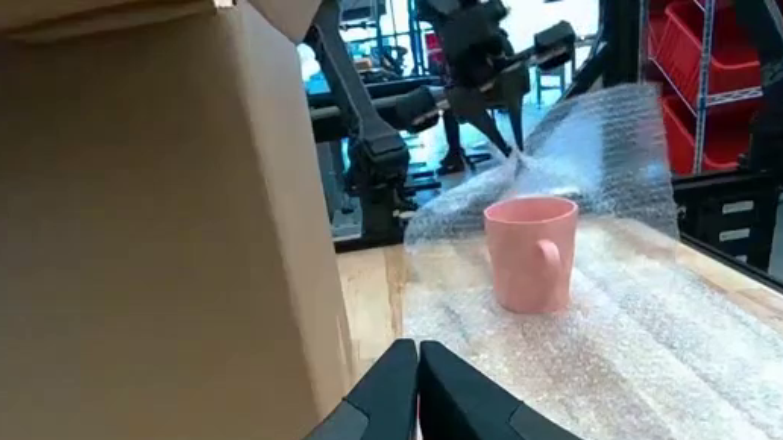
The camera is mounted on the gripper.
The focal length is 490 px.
Operator: Does a rightward nudge carry the pink mug away from the centre or toward the centre of the image?
Robot: Away from the centre.
Operator: In photo terms, if a rope tied to the bubble wrap at 653,369 is pulled rightwards, does the bubble wrap at 653,369 move toward the centre or away from the centre?
Robot: Away from the centre.
